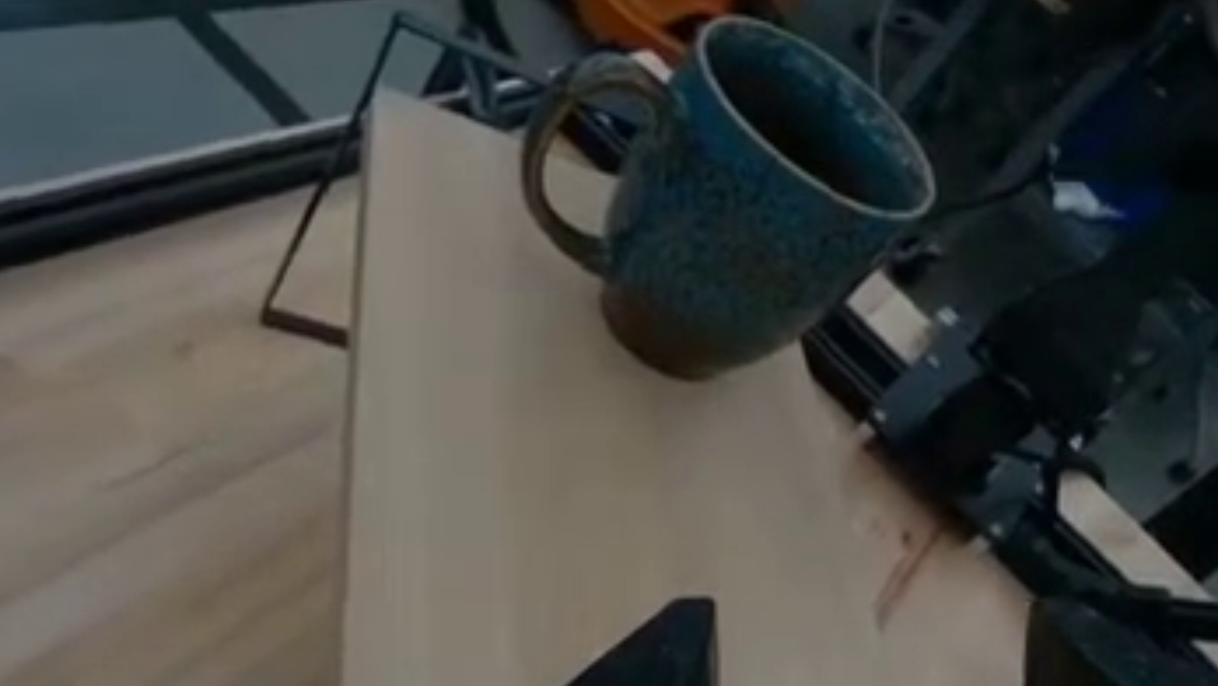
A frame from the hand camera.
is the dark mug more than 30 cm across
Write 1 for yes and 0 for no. 0
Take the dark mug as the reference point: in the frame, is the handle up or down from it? up
